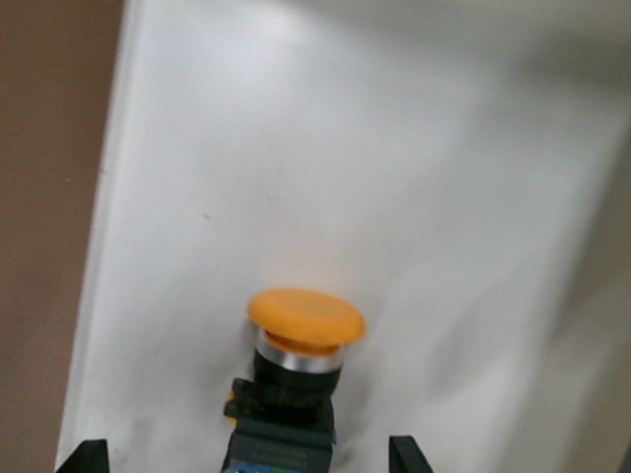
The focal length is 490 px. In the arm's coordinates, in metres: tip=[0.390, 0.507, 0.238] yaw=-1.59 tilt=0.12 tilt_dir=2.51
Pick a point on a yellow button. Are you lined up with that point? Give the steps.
Yellow button: at (305, 320)
Going straight down, the gripper lands at: (249, 447)
Gap right in the image ≈ 0.019 m
Gap up in the image ≈ 0.044 m
Image right, in the arm's axes = (cos(yaw), sin(yaw)) = (cos(-1.59), sin(-1.59)) = (-0.019, -1.000)
Image up, in the arm's axes = (-sin(yaw), cos(yaw)) = (1.000, -0.019)
Move = gap right * image right + gap up * image up = 0.019 * (-0.019, -1.000) + 0.044 * (1.000, -0.019) = (0.044, -0.020) m
New position = tip + move = (0.390, 0.507) + (0.044, -0.020) = (0.434, 0.487) m
Length of the move = sqrt(0.044^2 + (-0.020)^2) = 0.048 m
Lined up (within 0.02 m)? 0.048 >= 0.02, so no
